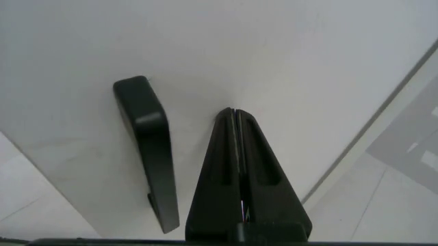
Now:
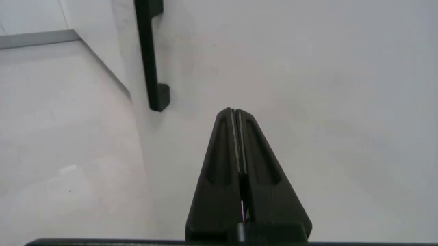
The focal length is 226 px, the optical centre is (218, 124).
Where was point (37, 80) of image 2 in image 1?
out of view
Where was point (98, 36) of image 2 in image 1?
out of view
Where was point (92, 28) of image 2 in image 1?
out of view
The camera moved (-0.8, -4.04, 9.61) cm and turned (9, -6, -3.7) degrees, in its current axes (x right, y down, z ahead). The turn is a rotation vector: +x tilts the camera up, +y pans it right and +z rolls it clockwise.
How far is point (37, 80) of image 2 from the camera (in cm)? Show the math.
In image 1: out of view, so can't triangulate
Estimated depth ~ 147.1 cm
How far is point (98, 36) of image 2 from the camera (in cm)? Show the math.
In image 1: out of view, so can't triangulate
Estimated depth ~ 123.5 cm
